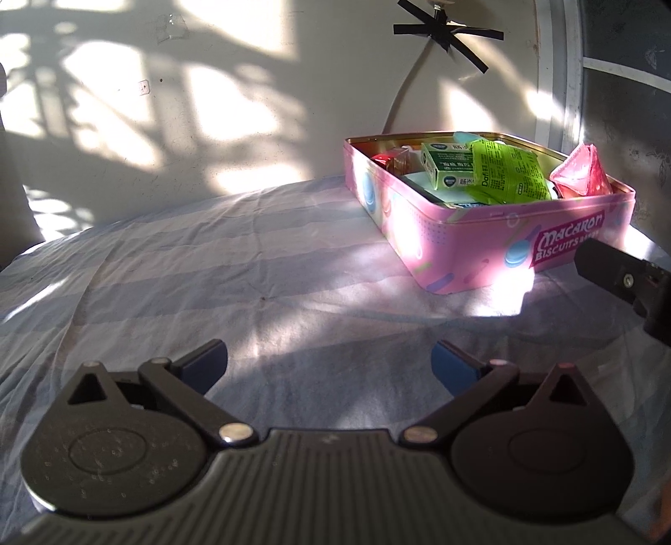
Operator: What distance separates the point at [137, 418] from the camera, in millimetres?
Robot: 57
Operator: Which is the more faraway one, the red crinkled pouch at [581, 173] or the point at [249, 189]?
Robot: point at [249, 189]
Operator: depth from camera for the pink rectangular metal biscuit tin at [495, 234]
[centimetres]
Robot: 20.4
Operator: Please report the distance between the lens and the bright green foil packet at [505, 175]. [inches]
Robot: 9.7
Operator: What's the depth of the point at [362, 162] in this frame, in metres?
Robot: 0.338
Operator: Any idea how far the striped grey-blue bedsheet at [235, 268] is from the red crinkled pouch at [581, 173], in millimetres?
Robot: 372
